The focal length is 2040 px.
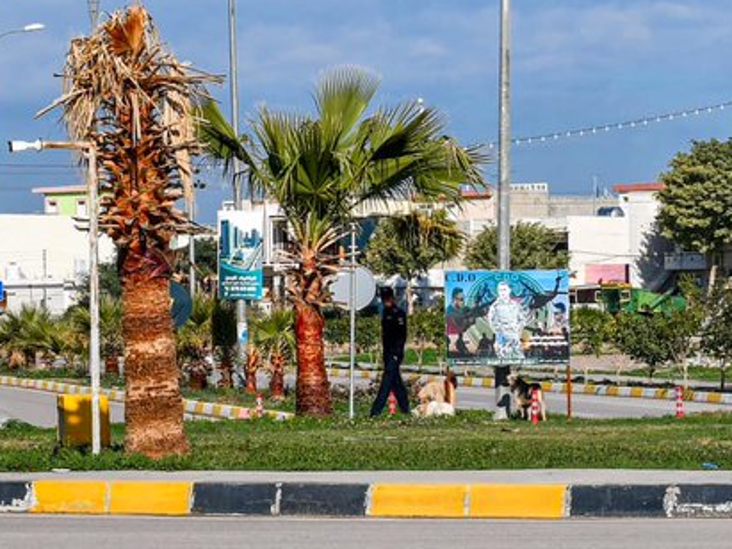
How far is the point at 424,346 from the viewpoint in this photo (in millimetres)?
73031

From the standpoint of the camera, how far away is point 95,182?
2142cm

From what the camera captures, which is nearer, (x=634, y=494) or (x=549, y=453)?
(x=634, y=494)

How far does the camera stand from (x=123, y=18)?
67.2 ft

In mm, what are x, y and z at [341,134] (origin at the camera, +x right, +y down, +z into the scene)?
(-334, -1888, 27631)

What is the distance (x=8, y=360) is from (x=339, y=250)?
39793 mm

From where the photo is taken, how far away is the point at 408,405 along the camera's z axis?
31.4 metres

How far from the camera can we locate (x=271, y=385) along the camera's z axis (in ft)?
122

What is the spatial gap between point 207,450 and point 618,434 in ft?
19.2

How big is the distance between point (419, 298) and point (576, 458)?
59298 mm

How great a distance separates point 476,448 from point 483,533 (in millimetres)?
6001

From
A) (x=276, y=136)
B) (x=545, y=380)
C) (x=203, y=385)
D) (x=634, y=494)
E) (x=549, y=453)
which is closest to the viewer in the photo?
(x=634, y=494)

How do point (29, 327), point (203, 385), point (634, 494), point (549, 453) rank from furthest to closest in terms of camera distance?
1. point (29, 327)
2. point (203, 385)
3. point (549, 453)
4. point (634, 494)

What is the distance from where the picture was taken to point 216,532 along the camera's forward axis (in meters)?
15.4

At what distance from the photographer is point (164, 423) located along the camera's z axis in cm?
2066

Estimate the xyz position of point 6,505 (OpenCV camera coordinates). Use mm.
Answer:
(-3111, 1997, 17998)

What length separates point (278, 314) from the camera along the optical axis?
39.0 metres

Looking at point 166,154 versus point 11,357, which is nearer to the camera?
point 166,154

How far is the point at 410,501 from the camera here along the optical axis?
17016 millimetres

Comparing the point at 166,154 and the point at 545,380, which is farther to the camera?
the point at 545,380

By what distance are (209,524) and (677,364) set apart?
40.3 metres

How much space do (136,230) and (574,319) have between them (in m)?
50.4

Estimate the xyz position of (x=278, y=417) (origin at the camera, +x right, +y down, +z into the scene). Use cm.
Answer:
(-127, 210, 3022)
